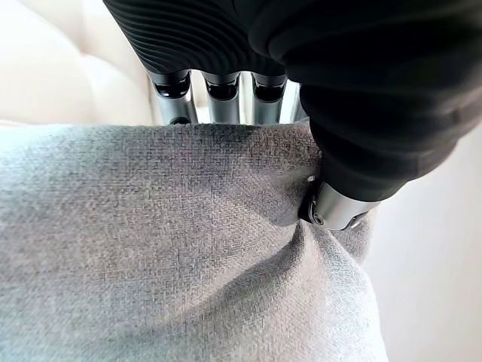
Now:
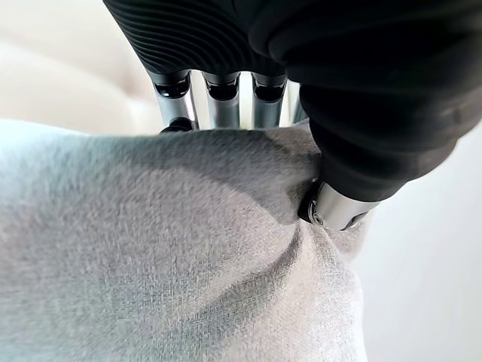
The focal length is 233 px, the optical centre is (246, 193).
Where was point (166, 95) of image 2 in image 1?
on the gripper
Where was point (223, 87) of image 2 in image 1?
on the gripper
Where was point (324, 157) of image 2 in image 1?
on the gripper
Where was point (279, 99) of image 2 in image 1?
on the gripper
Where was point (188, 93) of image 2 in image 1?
on the gripper
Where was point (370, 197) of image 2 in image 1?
on the gripper
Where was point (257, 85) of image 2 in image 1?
on the gripper
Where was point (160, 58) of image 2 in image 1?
on the gripper
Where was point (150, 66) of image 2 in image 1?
on the gripper
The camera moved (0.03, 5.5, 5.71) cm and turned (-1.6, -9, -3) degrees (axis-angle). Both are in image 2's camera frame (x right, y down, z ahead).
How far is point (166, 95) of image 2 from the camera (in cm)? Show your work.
In image 1: it moves with the camera, so can't triangulate
Depth ≈ 12.3 cm
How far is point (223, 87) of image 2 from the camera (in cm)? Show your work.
In image 1: it moves with the camera, so can't triangulate
Depth ≈ 12.5 cm
